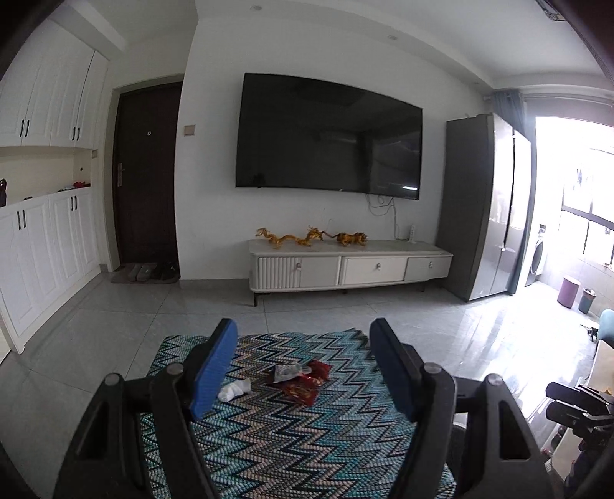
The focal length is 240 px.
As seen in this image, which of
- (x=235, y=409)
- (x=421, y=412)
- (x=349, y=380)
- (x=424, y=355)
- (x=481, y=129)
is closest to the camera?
(x=421, y=412)

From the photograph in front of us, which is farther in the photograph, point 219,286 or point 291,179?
point 219,286

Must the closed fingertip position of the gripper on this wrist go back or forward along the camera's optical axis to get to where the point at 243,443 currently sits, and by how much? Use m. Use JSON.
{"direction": "forward", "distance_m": 0.181}

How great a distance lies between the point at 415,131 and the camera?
171.9cm

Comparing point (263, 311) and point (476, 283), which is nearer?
point (263, 311)

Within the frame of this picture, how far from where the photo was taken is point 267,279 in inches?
63.44

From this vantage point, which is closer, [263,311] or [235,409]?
[235,409]

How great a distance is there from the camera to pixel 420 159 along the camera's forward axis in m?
1.817

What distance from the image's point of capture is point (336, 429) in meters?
0.355

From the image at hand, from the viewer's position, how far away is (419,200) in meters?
2.023

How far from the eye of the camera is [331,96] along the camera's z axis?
149.2cm

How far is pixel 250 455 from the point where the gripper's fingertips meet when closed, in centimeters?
35.1

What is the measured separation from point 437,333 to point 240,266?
5.136ft

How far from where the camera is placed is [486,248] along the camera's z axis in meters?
1.621

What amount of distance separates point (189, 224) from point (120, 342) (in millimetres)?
1007

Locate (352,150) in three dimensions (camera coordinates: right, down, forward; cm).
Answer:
(38.2, -84.1, 168.0)

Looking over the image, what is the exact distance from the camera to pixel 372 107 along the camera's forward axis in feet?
5.191

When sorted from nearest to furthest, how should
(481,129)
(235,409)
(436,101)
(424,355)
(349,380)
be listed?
(235,409) → (349,380) → (424,355) → (481,129) → (436,101)

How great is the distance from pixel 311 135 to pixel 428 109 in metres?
1.299

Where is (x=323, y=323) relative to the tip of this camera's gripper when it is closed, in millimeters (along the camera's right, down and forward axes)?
(129, 396, 1384)

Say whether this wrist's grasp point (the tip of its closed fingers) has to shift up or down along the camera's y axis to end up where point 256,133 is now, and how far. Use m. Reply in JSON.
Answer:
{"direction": "up", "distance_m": 0.916}

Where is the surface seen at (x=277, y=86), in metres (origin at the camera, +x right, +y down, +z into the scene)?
(-0.194, -1.251, 1.378)

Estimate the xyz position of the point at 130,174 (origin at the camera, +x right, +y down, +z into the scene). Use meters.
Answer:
(-1.822, -0.880, 1.873)

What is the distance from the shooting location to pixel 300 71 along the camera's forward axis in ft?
4.650

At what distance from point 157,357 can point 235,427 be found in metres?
0.287

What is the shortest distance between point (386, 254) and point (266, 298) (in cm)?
99.5

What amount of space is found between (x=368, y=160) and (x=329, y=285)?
104.4 cm
